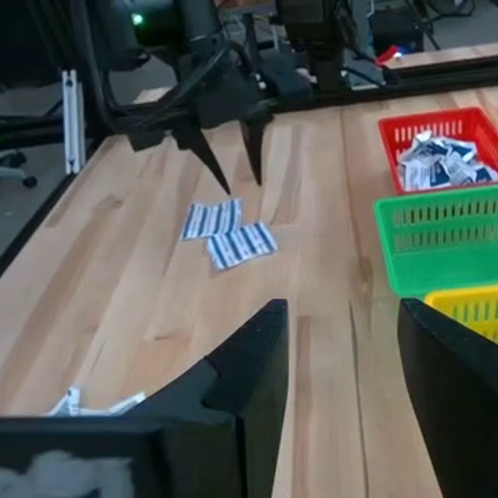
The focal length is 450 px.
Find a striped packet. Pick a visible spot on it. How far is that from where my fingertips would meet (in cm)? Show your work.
Where the fingertips would meet: pixel (354, 323), depth ≈ 10.9 cm
Striped packet: pixel (237, 246), depth ≈ 45.3 cm
Ahead = object depth - fingertip depth = 45.3 - 10.9 = 34.4 cm
Right of the fingertips ≈ -8.4 cm
Down from the fingertips ≈ -1.8 cm
Total distance = sqrt(ahead^2 + right^2 + down^2) = sqrt(34.4^2 + (-8.4)^2 + (-1.8)^2) = 35.5 cm
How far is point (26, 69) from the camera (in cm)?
355.0
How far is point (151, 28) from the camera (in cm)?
36.8
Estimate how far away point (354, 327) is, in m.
0.357
